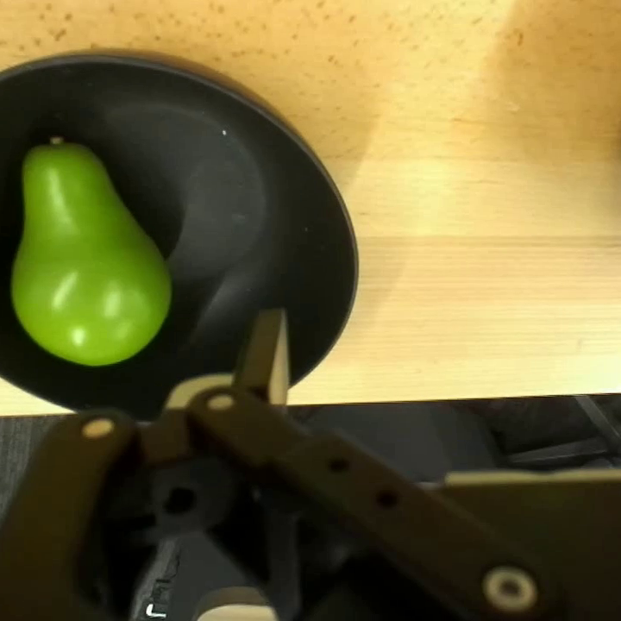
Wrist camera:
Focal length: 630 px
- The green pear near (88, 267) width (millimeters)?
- 60 millimeters
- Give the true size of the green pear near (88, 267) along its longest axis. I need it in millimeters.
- 85 millimeters
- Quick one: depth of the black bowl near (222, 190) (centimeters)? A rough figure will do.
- 29 centimeters
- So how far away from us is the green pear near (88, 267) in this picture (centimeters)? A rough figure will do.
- 26 centimeters
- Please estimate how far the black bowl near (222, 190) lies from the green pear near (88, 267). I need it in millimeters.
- 67 millimeters
